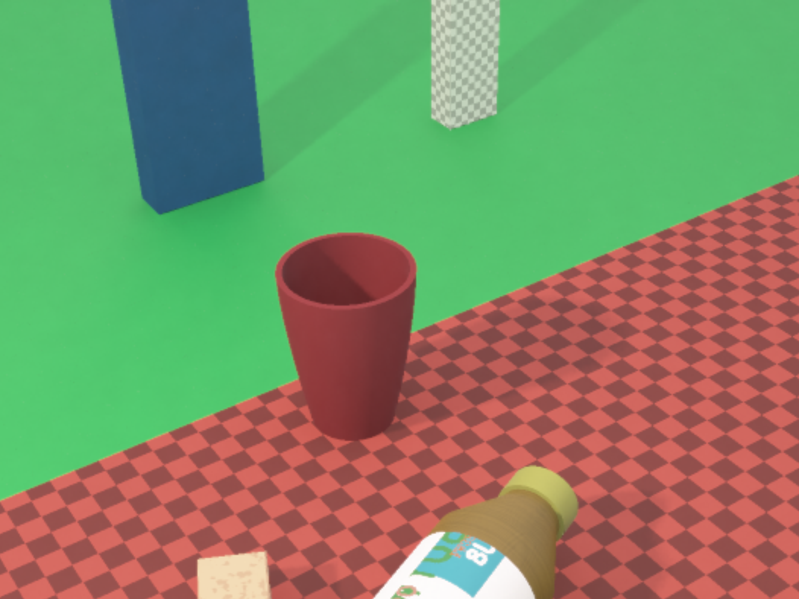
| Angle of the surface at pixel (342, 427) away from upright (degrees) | 11° |
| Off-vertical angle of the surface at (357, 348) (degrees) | 6° |
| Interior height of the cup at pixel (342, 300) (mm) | 77 mm |
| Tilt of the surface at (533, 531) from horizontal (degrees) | 42° |
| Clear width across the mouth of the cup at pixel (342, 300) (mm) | 56 mm |
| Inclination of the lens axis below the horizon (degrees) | 34° |
